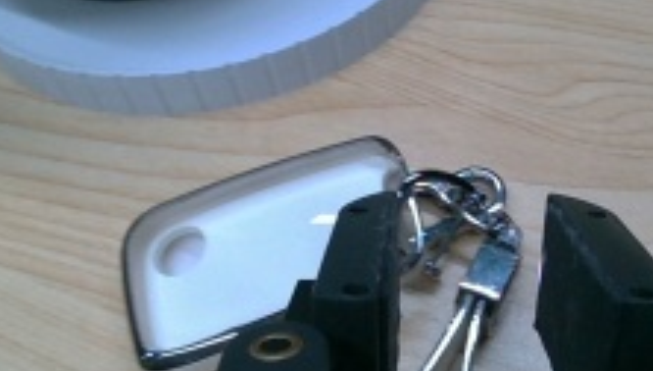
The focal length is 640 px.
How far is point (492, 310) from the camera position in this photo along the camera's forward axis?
139mm

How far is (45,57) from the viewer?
19.2 centimetres

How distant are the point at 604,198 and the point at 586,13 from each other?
71 millimetres

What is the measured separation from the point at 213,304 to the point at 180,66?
0.236 ft

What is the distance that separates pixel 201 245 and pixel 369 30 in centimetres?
8.1

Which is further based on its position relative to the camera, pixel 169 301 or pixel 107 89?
pixel 107 89

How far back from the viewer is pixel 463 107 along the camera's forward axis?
0.178 metres

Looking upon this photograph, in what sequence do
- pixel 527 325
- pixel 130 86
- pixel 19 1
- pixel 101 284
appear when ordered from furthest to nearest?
pixel 19 1 → pixel 130 86 → pixel 101 284 → pixel 527 325

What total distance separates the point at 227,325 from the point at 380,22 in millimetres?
101

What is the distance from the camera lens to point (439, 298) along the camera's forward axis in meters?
0.146

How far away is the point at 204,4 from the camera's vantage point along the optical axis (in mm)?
198

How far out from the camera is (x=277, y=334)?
0.075 m

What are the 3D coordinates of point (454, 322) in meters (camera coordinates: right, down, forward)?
(0.029, 0.030, 0.139)

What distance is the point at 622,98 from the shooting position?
17.3cm

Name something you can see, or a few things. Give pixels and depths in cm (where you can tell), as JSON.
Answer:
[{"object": "key tag", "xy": [245, 254], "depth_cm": 14.8}, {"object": "metal ring", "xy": [460, 204]}]

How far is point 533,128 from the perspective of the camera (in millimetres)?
171

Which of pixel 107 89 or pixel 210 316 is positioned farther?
pixel 107 89

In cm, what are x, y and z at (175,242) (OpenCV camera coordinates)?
(-3.4, 1.4, 15.4)
